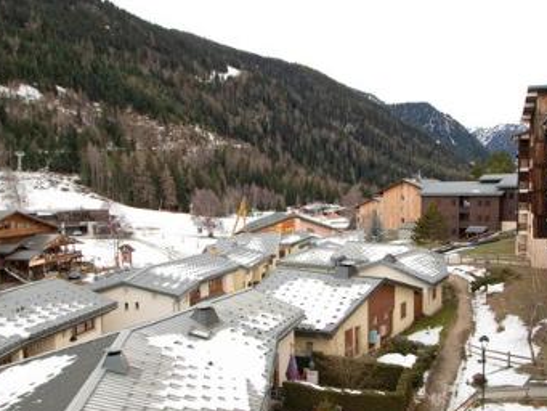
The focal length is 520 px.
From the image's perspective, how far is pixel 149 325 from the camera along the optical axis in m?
18.2

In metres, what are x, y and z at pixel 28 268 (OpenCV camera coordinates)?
(-22.09, 6.02, 52.56)

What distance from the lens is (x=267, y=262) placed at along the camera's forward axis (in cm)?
5005

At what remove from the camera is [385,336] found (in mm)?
28621

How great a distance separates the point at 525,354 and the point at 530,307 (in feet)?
20.9

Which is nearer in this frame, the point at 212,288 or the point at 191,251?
the point at 212,288

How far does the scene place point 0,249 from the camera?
170 ft

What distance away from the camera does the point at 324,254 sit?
40.3 metres

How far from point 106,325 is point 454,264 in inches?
1139

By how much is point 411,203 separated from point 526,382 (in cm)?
5892

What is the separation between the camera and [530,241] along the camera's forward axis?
3872 cm

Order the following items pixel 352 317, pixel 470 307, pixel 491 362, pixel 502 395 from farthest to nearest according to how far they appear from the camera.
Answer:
pixel 470 307 > pixel 352 317 > pixel 491 362 > pixel 502 395

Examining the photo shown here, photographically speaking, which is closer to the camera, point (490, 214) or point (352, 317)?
point (352, 317)

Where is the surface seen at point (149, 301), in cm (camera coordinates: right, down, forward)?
(-703, 568, 3211)

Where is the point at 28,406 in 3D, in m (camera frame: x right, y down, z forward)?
(-5.74, 4.86, 13.43)

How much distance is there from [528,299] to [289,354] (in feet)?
49.9

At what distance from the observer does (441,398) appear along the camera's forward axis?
19.7m

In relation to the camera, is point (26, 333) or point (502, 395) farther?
point (26, 333)

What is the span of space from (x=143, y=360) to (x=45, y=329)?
1161cm

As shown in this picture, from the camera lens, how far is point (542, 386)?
17.4m

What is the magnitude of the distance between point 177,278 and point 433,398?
18.6 metres

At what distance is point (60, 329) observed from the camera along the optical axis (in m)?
25.4

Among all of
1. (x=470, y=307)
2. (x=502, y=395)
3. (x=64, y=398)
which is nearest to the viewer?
(x=64, y=398)
